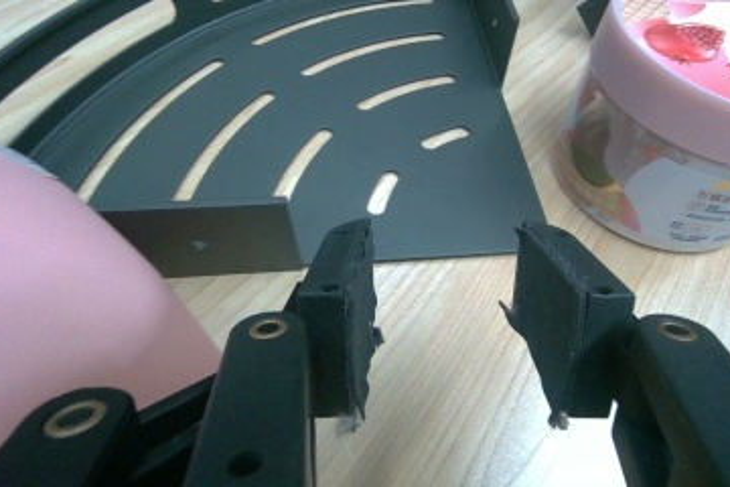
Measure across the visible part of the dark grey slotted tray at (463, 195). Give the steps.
Real size ≈ 21.9 cm
Edge pixels: (19, 148), (507, 117)
Apparent size = √((507 − 19)² + (148 − 117)²) = 489 px
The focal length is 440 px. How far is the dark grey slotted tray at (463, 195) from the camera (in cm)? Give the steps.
Distance = focal length × real size / apparent size = 440 × 21.9 / 489 = 19.7 cm
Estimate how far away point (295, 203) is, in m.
0.185
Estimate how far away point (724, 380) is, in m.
0.059
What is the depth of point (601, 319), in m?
0.075
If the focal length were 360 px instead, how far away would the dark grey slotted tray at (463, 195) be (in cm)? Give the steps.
Distance = focal length × real size / apparent size = 360 × 21.9 / 489 = 16.1 cm
